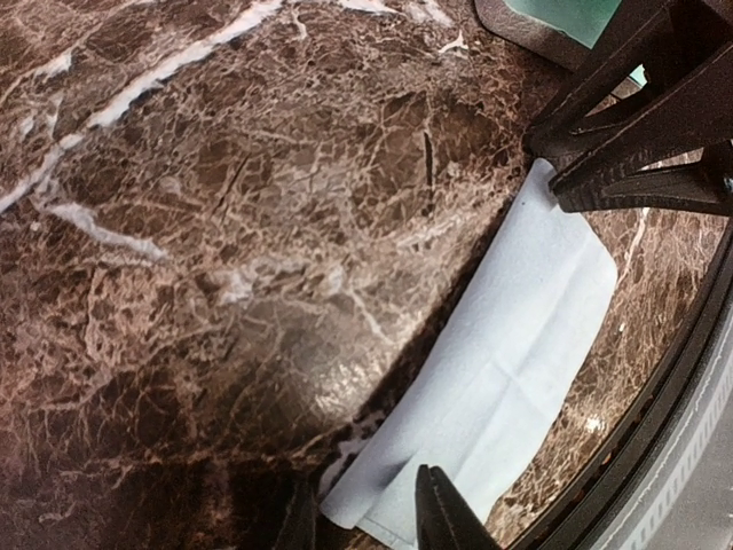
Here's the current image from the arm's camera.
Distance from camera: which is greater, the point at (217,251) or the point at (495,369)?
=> the point at (495,369)
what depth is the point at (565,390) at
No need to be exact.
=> around 5 inches
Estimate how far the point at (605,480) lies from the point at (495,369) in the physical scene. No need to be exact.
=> around 4 inches
